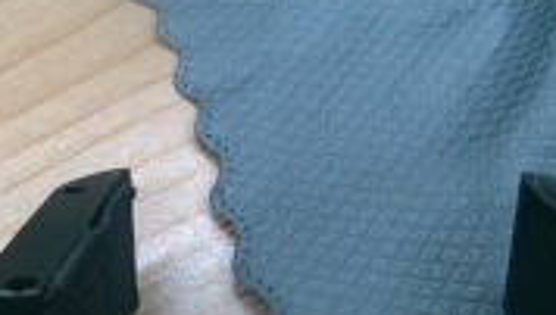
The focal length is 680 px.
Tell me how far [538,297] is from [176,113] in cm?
7.1

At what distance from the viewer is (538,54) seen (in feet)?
0.424

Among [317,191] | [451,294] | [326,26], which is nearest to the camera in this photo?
[451,294]

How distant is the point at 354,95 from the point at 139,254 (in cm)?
5.0

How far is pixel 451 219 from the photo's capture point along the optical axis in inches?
4.15

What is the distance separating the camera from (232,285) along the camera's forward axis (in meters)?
0.108

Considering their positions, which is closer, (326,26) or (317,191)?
(317,191)

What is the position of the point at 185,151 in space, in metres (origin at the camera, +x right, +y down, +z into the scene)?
(-0.017, -0.001, 0.122)

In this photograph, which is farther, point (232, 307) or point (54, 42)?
point (54, 42)

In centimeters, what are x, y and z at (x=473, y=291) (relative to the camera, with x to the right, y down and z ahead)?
(2.7, 1.9, 9.5)

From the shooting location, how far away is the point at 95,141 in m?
0.122

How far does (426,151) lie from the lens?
0.123m

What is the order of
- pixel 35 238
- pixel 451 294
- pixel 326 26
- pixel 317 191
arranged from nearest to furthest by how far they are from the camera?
pixel 35 238 < pixel 451 294 < pixel 317 191 < pixel 326 26

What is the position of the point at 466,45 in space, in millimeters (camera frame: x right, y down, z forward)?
(38, -22, 138)

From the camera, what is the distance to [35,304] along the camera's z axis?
0.208 feet

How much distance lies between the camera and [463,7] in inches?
5.64

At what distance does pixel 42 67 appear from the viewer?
0.131 meters

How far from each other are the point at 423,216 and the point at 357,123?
0.024 m

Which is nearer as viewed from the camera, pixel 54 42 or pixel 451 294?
pixel 451 294

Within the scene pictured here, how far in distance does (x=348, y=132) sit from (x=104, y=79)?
4.8 centimetres

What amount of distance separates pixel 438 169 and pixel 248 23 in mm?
49

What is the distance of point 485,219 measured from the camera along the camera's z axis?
0.100 meters

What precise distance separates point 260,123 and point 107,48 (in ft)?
0.116
